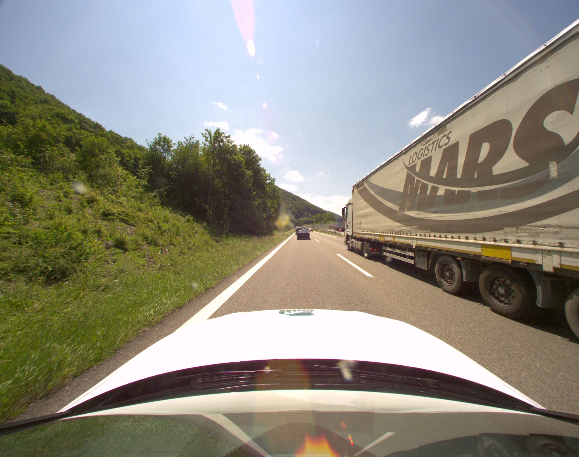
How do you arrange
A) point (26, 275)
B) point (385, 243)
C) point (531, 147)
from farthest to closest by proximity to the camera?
point (385, 243) > point (26, 275) > point (531, 147)

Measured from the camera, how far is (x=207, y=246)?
1396 cm

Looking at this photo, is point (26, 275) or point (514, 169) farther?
point (26, 275)

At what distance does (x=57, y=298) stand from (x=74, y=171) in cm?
1910

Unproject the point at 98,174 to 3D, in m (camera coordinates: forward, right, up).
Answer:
(18.57, -16.71, 4.48)

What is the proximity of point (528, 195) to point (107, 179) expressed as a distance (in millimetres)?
26683

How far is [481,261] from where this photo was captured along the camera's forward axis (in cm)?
419

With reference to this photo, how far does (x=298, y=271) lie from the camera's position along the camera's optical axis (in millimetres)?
7740

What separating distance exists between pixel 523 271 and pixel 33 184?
754 inches

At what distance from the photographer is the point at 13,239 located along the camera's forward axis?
6197 mm

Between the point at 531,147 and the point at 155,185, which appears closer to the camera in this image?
the point at 531,147

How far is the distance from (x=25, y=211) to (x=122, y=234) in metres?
2.86

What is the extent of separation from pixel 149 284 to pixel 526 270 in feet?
25.2

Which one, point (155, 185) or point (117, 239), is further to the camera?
point (155, 185)

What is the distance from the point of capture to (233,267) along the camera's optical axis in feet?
26.2

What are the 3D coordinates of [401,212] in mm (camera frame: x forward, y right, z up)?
(7002, 3497, 454)

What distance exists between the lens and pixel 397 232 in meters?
7.37

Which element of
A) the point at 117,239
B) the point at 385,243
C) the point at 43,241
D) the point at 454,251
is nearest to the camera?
the point at 454,251

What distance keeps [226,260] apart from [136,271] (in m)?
2.71

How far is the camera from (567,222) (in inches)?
107

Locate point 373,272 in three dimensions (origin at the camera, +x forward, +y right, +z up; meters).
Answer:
(7.41, 2.75, -1.53)

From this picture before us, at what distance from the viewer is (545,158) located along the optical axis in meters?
2.96

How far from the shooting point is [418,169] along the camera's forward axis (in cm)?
601
